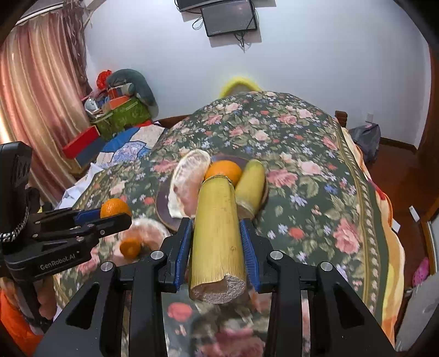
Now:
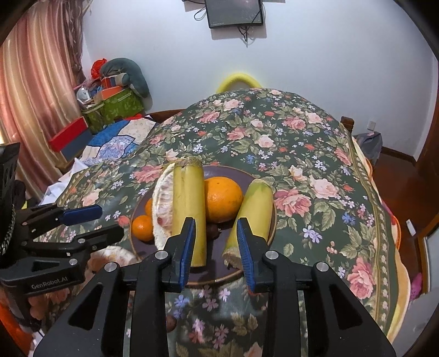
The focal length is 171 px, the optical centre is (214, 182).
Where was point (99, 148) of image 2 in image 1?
[113, 154]
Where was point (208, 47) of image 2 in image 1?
[207, 55]
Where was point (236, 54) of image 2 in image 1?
[235, 59]
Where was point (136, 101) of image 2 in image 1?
[143, 109]
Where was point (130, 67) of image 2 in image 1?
[135, 77]
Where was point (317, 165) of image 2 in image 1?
[304, 151]
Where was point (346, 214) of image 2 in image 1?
[328, 185]
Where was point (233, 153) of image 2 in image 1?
[234, 146]
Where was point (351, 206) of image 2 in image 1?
[333, 179]
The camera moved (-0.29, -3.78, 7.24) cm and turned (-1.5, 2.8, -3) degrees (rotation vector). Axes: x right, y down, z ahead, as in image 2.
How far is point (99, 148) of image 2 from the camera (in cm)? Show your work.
Match in image 1: (113, 154)
Lens distortion: too large to triangulate
Estimated depth ≈ 76.4 cm
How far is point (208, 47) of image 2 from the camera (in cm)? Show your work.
Match in image 1: (207, 55)
Lens distortion: too large to triangulate
Estimated depth ≈ 102.7 cm
